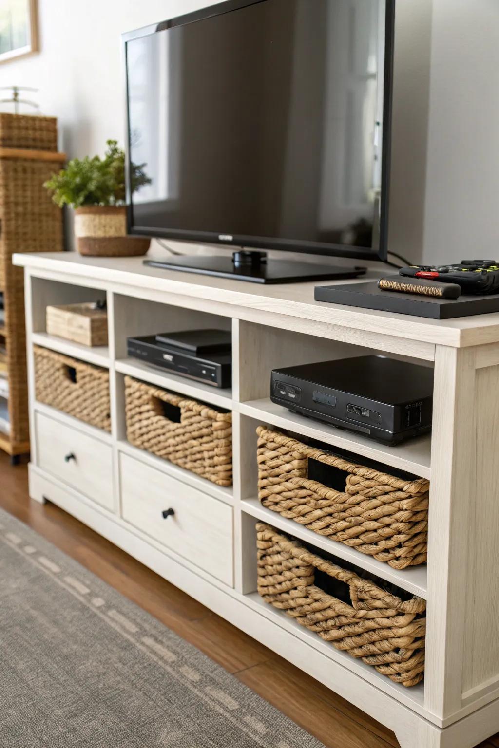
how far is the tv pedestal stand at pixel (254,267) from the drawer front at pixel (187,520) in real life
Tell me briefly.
Best guess: 0.57 m.
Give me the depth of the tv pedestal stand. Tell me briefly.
Depth: 2.68 m.
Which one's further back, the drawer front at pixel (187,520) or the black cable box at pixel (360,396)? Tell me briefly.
The drawer front sits farther back.
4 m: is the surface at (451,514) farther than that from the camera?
no
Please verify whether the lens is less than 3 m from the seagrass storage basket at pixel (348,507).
yes
